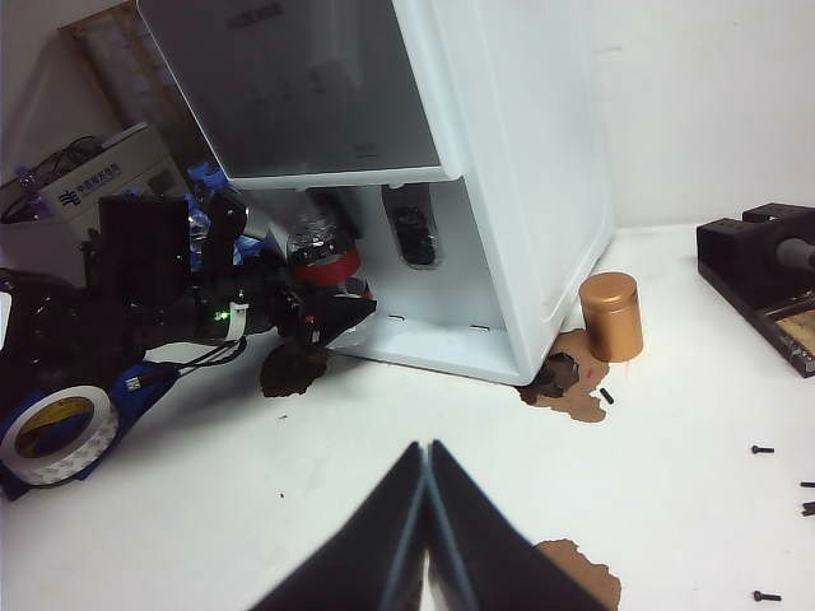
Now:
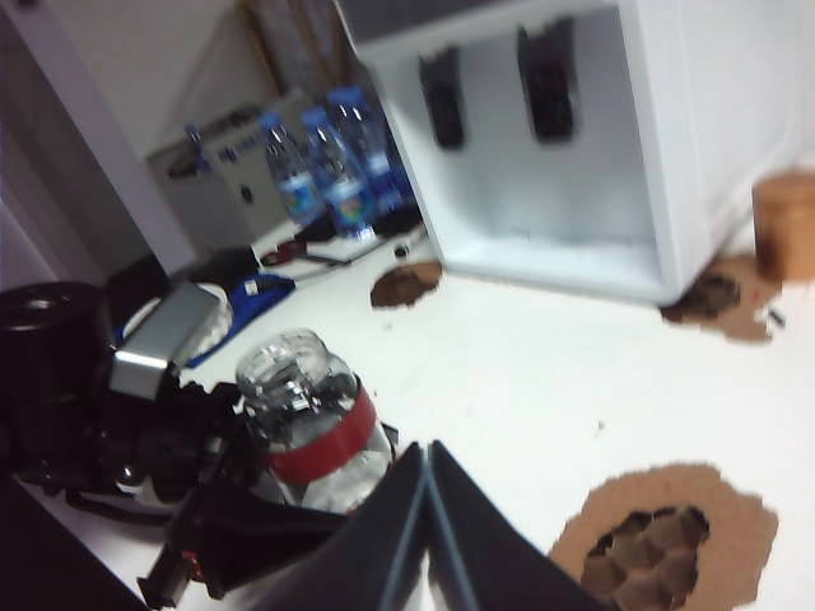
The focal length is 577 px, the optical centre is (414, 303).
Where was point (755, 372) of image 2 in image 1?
[593, 449]
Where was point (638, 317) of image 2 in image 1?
[501, 397]
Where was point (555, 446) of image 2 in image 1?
hidden
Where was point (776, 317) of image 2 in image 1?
[606, 395]
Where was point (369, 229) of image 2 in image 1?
hidden
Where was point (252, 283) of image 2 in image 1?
[133, 377]
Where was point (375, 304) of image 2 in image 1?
[266, 390]
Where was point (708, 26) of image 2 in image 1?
[532, 170]
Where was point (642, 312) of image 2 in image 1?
[504, 391]
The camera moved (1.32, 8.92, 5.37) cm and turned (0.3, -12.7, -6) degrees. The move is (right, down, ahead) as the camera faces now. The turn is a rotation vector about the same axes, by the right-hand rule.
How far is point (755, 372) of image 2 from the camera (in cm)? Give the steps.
Same point in image 1: (593, 449)
Lens distortion: small
With the camera's turn undone = (593, 449) rotated by (-0.3, 12.7, 6) degrees = (727, 494)
Disparity in y = 494 − 372 = 122 px
Pixels from centre = 494 − 303 = 191 px
Depth = (focal length × move down − pixels from centre × move ahead) ÷ disparity = (577 × 8.92 − 191 × 5.37) ÷ 122 = (5146.84 − 1025.67) ÷ 122 = 4121.17 ÷ 122 = 33.8 cm
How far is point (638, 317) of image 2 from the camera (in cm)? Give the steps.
Same point in image 1: (501, 397)
Lens distortion: small
With the camera's turn undone = (501, 397) rotated by (-0.3, 12.7, 6) degrees = (627, 422)
Disparity in y = 422 − 317 = 105 px
Pixels from centre = 422 − 303 = 119 px
Depth = (focal length × move down − pixels from centre × move ahead) ÷ disparity = (577 × 8.92 − 119 × 5.37) ÷ 105 = (5146.84 − 639.03) ÷ 105 = 4507.81 ÷ 105 = 42.9 cm
